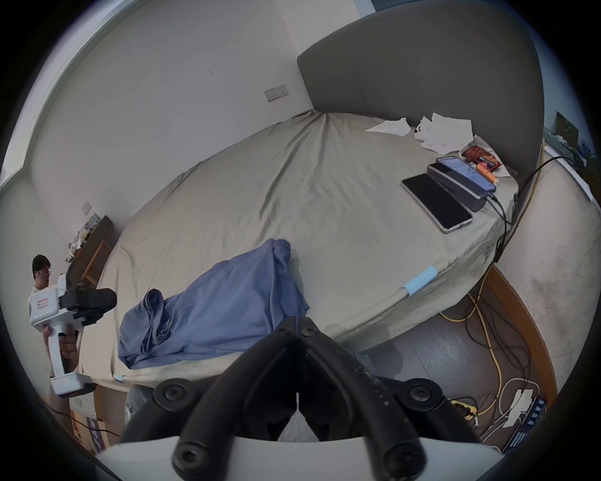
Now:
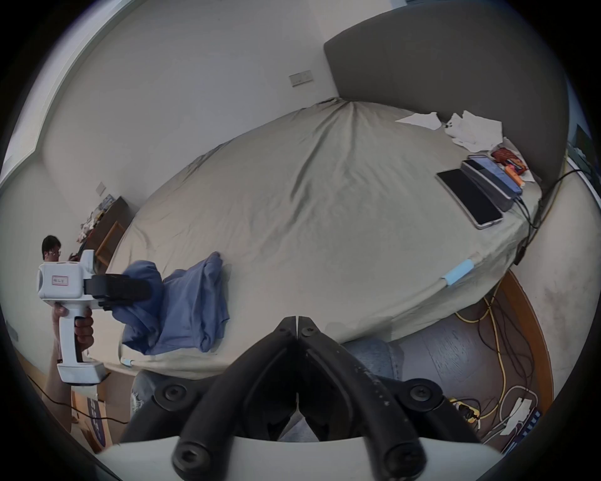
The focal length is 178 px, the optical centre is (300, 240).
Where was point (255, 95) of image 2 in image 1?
[232, 111]
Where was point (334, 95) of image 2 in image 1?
[309, 107]
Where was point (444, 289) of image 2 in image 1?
[406, 297]
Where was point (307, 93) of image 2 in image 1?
[283, 107]
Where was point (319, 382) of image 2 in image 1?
on the gripper
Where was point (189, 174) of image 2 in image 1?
[170, 193]
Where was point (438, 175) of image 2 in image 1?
[403, 182]
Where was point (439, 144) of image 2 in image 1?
[406, 150]
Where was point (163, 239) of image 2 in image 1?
[146, 260]
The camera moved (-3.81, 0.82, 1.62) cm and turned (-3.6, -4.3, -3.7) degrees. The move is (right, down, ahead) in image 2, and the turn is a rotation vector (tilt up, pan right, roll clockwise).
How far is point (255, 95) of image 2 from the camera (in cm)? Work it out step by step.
Same point in image 1: (232, 111)
Lens distortion: too large to triangulate
Depth ≈ 102.9 cm
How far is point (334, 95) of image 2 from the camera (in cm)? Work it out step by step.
Same point in image 1: (309, 107)
Lens distortion: too large to triangulate
Depth ≈ 112.4 cm
